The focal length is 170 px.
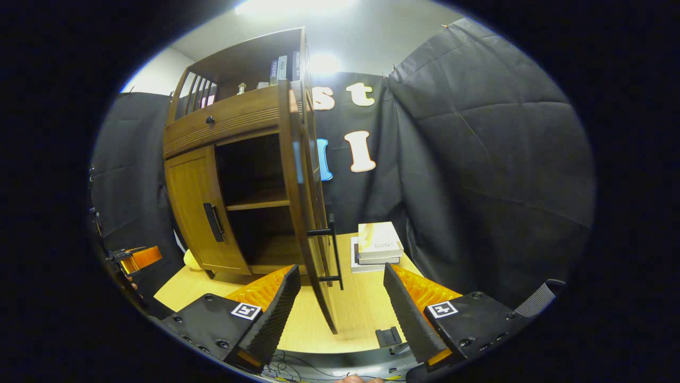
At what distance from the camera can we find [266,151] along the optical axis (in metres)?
0.723

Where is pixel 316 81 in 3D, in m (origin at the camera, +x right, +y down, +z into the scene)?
(-0.193, -1.018, 1.041)

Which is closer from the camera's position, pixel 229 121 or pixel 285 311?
pixel 285 311

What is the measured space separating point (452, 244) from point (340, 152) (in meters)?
0.876

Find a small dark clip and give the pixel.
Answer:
(389,336)

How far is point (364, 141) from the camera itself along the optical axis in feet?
3.115

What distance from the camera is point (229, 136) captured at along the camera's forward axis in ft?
1.278

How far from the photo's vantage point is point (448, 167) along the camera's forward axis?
771 mm

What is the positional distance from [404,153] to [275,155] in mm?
725

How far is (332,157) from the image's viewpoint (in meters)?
0.950

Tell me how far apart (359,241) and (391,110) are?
0.957m

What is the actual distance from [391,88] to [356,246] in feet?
4.280

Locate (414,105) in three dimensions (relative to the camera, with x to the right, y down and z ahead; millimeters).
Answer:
(475, -667, 886)

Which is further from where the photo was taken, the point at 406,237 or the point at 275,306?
the point at 406,237

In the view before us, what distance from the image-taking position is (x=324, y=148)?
37.10 inches

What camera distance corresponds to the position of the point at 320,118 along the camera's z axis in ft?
3.144

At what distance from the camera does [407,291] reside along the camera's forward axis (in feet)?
0.298

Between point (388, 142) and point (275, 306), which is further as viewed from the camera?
point (388, 142)
